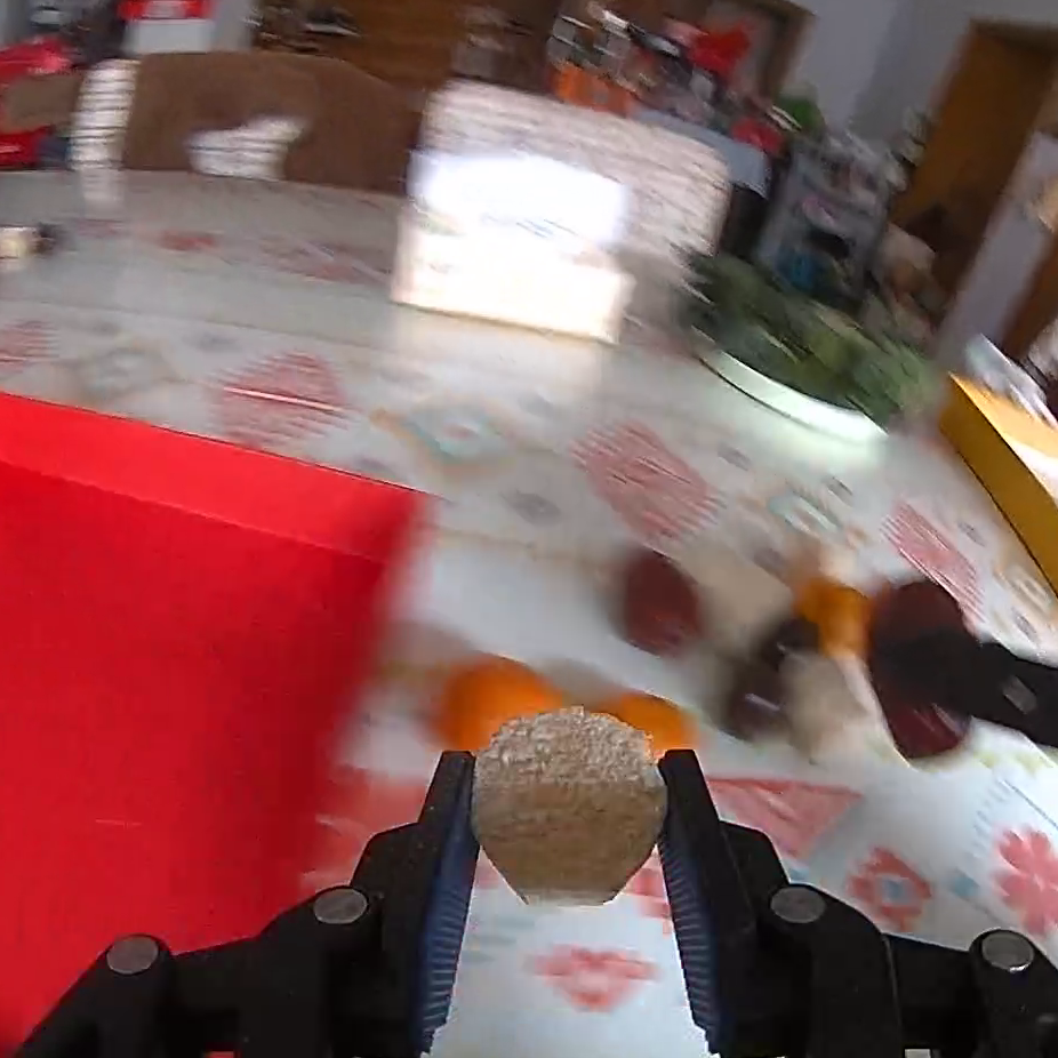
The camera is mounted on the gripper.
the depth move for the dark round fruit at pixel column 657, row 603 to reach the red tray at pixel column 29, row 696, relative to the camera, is closer
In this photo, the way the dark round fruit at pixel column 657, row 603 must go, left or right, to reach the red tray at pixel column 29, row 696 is left.
